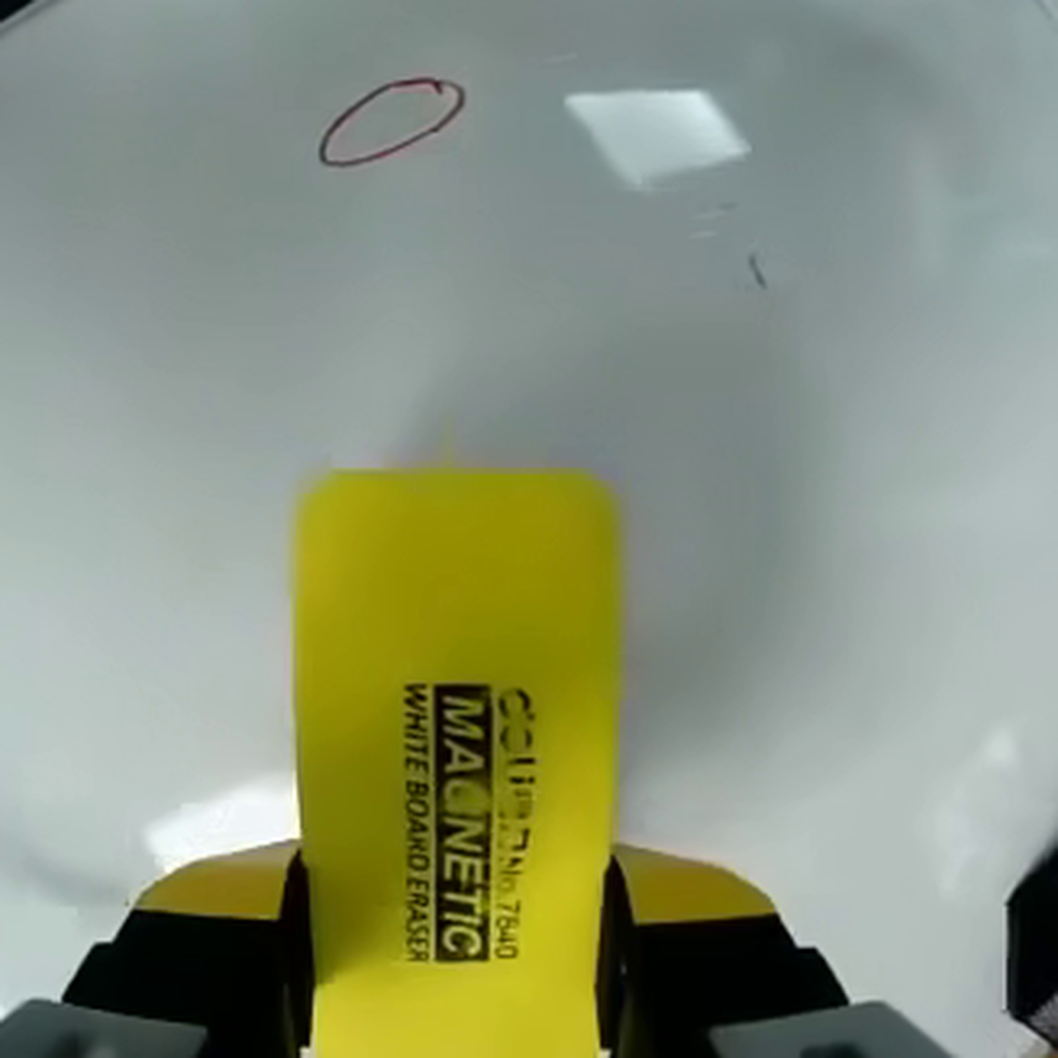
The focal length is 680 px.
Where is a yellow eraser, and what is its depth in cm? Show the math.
Location: (456, 591)
Endpoints: (301, 785), (614, 785)
Span in the image = 614 - 301 = 313 px
True span ≈ 4.4 cm
Depth = focal length × true span / span in the image = 680 × 4.4 / 313 = 9.6 cm
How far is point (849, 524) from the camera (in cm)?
15.8
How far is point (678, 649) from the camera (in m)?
0.157
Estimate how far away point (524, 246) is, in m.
0.160
